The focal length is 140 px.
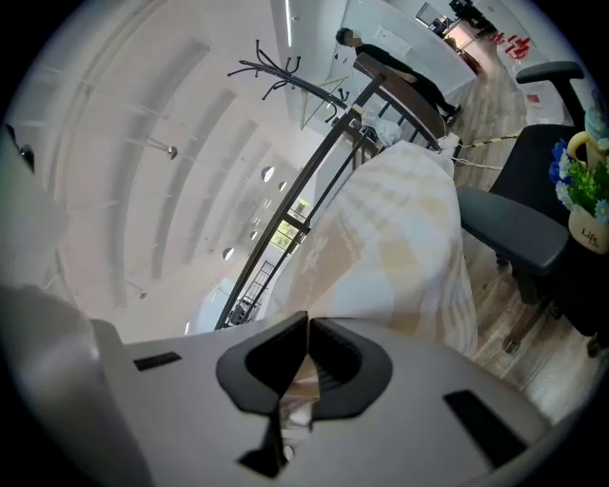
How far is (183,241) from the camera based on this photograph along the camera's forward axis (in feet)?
9.685

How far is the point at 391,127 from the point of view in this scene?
0.518m

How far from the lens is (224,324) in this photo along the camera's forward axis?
1097 mm

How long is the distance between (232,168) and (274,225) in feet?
10.763

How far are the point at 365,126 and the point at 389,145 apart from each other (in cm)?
15.9

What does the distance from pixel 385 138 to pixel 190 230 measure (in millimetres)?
4132

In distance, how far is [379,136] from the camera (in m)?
0.586

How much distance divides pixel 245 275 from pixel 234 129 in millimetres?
3234

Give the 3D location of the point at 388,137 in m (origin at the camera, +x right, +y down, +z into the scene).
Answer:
(0.398, -0.512, 0.549)

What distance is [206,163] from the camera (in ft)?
7.887

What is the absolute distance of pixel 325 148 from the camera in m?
0.748

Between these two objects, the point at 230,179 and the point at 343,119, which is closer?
the point at 343,119

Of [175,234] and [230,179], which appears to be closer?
[175,234]

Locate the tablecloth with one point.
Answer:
(401, 248)

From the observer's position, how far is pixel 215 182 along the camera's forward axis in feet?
9.629

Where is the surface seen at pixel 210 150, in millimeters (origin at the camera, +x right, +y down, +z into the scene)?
(-1956, -1880, 2312)

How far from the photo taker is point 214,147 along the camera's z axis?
2341mm
